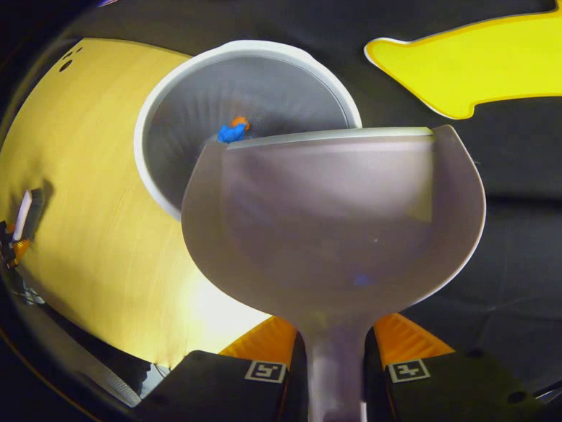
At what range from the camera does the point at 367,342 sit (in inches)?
3.50

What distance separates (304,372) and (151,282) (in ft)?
1.380

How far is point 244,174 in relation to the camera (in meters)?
0.195

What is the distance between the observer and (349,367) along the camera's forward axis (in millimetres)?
81

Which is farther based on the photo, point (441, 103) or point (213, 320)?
point (213, 320)

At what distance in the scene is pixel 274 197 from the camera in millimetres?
188

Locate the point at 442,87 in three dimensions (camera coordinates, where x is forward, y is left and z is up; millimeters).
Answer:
(166, -161, 152)

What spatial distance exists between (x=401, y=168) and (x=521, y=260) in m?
0.428

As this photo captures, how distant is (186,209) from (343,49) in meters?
0.242

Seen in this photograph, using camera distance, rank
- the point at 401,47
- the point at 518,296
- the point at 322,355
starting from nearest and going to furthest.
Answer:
1. the point at 322,355
2. the point at 401,47
3. the point at 518,296

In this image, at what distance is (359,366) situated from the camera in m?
0.079

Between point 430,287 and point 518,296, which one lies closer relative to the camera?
point 430,287

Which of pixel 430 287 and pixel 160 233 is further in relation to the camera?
pixel 160 233

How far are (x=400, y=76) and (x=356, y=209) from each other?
0.590ft

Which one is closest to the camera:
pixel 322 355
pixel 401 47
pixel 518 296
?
pixel 322 355

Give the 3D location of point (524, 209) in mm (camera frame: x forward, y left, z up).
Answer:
(254, -458, -2)

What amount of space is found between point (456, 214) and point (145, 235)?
46.4 cm

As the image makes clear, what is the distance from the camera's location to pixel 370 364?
0.239 feet

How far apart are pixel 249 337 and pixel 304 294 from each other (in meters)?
0.057

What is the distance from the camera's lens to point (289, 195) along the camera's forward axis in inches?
7.30

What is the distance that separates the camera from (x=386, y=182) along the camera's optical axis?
0.162 m

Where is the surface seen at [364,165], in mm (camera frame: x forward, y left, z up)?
(166, -63, 40)

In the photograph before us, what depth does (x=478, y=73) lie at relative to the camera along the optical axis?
0.375 ft
